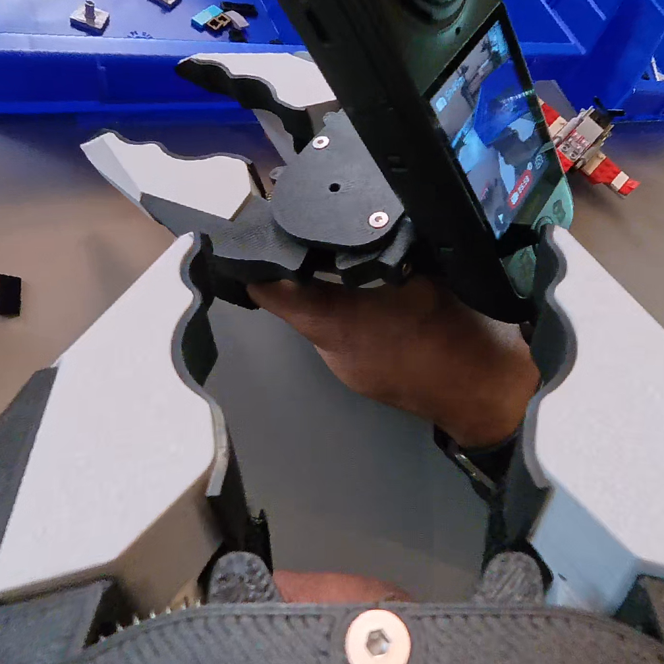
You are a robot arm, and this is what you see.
What's the z-distance of the surface at [610, 119] from the camera? Answer in inches. Answer in a sentence.
=> The surface at [610, 119] sits 14.8 inches from the camera.
how far away is the surface at [583, 182] from the camera in this shot
Answer in inches. Answer in a sentence.
=> The distance between the lens and the surface at [583, 182] is 15.9 inches.
How much farther away does the surface at [62, 132] sit than the surface at [188, 389]? Answer in inches. Answer in a sentence.
=> Behind the surface at [188, 389], at a greater camera distance, sits the surface at [62, 132], by 7.2 inches.
Find the distance between the surface at [289, 525] and the surface at [62, 132]. Answer in inches. Answer in a sentence.
=> Taking depth into account, the surface at [289, 525] and the surface at [62, 132] are 8.6 inches apart.
Length of the straight line joining the surface at [429, 524] and the surface at [610, 119]? Answer in inches. Reply in plain English.
=> Straight-line distance, the surface at [429, 524] to the surface at [610, 119]: 12.9 inches.
In this photo, does the surface at [159, 592] lie less than 5 inches from the point the shot was taken from?
=> yes
Please tell me the depth of the surface at [429, 524] as seen from the camera. Answer in inches. Answer in a sentence.
=> The depth of the surface at [429, 524] is 9.7 inches.
